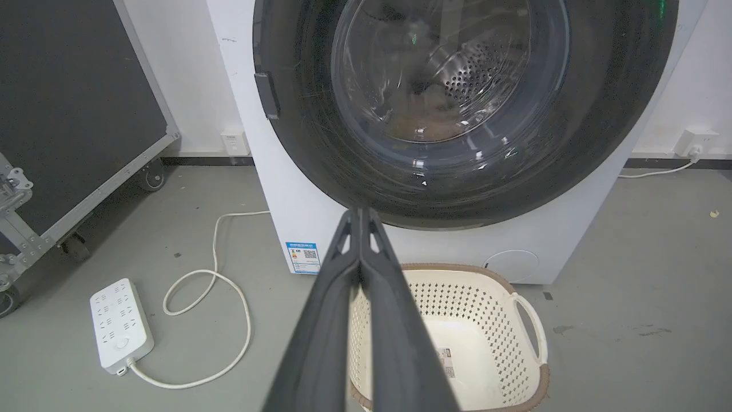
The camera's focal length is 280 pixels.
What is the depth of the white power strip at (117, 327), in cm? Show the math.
Real size ≈ 11.0 cm
Opposite edges: (95, 335), (146, 319)
Size in the image = sqrt((146 - 95)^2 + (335 - 319)^2) = 53 px
Distance = focal length * real size / size in the image = 280 * 11.0 / 53 = 58.1 cm
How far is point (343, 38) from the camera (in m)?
0.37
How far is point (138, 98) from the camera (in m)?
0.91
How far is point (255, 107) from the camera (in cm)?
42.0
